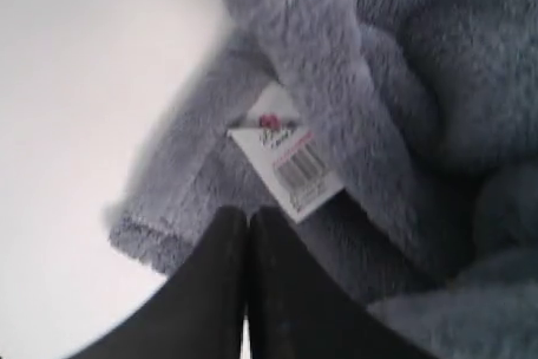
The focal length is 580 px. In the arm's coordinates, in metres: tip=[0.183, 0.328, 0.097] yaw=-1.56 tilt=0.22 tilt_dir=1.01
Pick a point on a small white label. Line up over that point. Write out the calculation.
Small white label: pixel (289, 158)
Spot straight below the gripper: (286, 156)
Offset right in the picture ≈ 0.001 m
Offset up in the picture ≈ -0.001 m
Picture right, in the arm's axes = (cos(yaw), sin(yaw)) = (cos(-1.56), sin(-1.56)) = (0.011, -1.000)
Picture up, in the arm's axes = (-sin(yaw), cos(yaw)) = (1.000, 0.011)
Move = offset right × picture right + offset up × picture up = 0.001 × (0.011, -1.000) + (-0.001) × (1.000, 0.011) = (-0.001, -0.001) m
Goal = tip + move = (0.183, 0.328) + (-0.001, -0.001) = (0.182, 0.327) m
Distance to move = √((-0.001)² + (-0.001)²) = 0.001 m
Lined up to begin with (within 0.02 m)? 0.001 < 0.02, so yes
